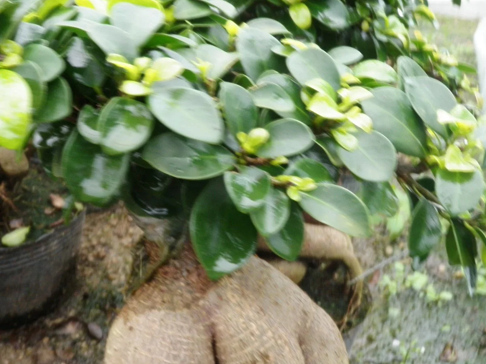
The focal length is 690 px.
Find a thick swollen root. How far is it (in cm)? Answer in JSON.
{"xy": [244, 353], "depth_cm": 46.9}
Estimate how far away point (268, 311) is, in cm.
48.0
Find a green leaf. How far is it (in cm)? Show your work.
Pixel: (220, 231)
Edge pixels: (209, 183), (230, 273)
Apparent size = sqrt((230 - 209)^2 + (273 - 183)^2) = 92 px
True size ≈ 5.2 cm
Depth = focal length * true size / apparent size = 690 * 5.2 / 92 = 39.0 cm
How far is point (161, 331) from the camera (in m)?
0.466
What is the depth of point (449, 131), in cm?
39.6
